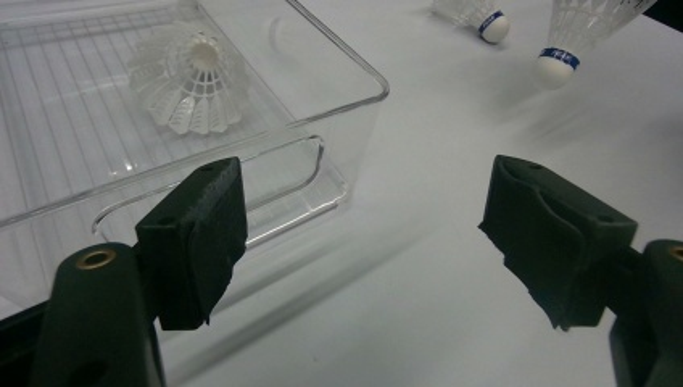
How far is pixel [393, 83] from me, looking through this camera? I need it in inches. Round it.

11 inches

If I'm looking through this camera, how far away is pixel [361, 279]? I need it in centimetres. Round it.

18 centimetres

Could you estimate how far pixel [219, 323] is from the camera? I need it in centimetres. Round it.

15 centimetres

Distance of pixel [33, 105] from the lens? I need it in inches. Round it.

8 inches

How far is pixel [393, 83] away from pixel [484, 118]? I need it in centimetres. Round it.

8 centimetres

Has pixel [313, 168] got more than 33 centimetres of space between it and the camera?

no

